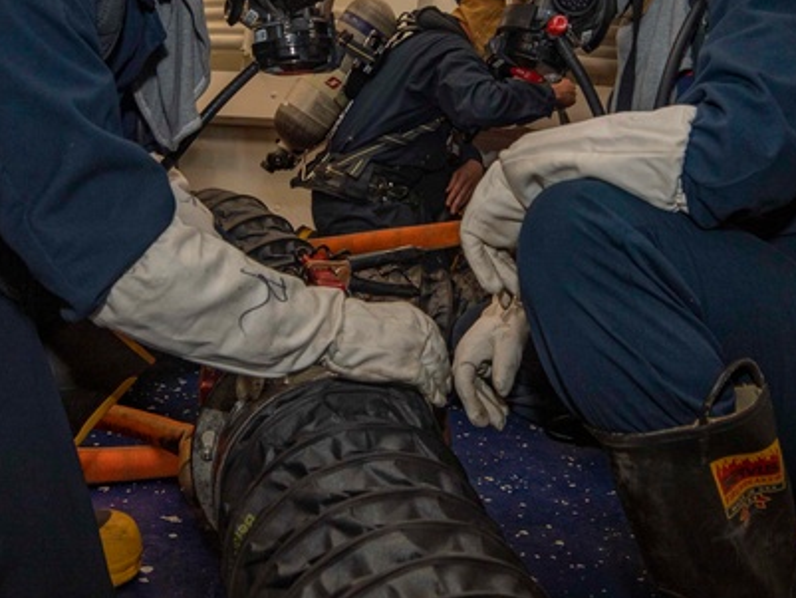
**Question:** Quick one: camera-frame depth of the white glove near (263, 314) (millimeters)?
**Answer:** 1154 millimeters

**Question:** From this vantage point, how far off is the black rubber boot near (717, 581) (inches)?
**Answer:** 42.3 inches

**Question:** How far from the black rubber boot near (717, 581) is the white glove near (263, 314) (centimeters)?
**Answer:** 45.1 centimeters

